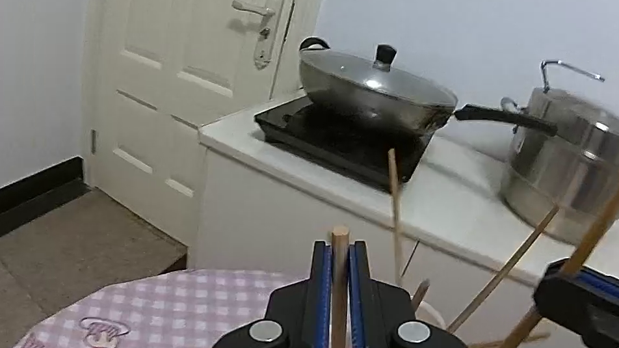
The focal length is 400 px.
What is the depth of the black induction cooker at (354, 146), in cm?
68.1
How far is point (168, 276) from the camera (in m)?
0.43
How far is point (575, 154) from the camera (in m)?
0.59
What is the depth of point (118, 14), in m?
1.29
